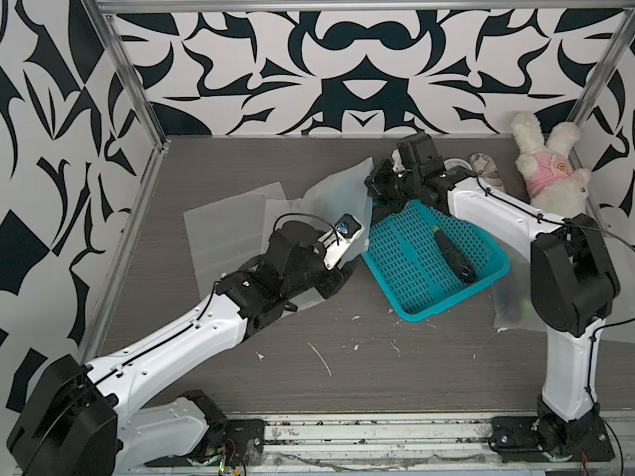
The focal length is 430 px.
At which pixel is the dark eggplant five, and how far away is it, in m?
(461, 265), 0.931 m
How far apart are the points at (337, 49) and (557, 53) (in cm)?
55.0
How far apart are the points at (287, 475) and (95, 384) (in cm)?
44.3
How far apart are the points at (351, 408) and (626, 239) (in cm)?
73.6
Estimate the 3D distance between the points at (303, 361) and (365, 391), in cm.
13.2
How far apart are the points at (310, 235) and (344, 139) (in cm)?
66.5
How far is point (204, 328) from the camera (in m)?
0.519
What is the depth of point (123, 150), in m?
1.084
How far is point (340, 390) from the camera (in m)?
0.813
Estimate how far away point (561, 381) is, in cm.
62.0
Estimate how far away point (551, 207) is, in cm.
98.7
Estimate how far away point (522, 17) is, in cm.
99.1
